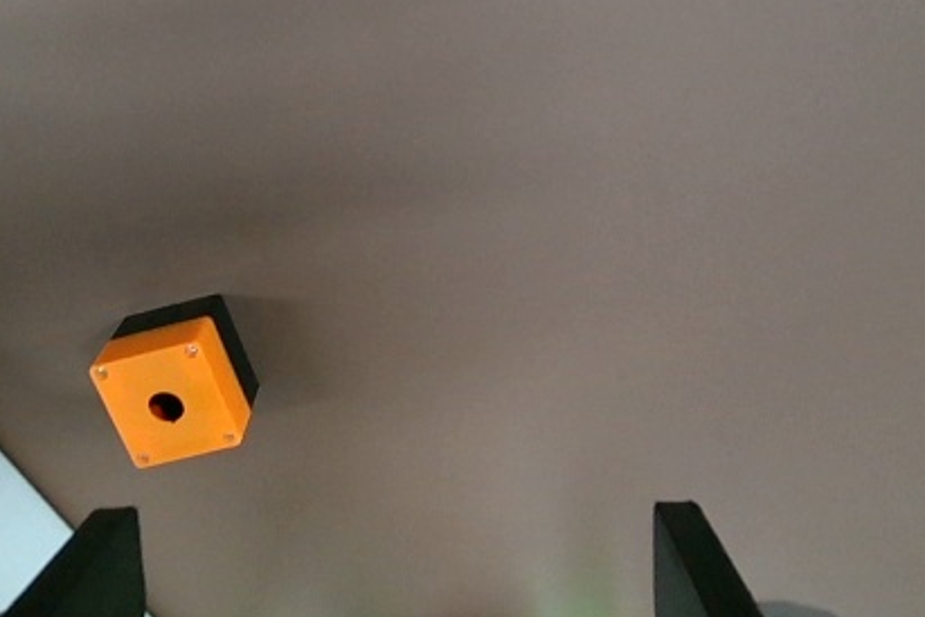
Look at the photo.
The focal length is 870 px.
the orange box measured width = 8.7 cm
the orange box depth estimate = 52.7 cm
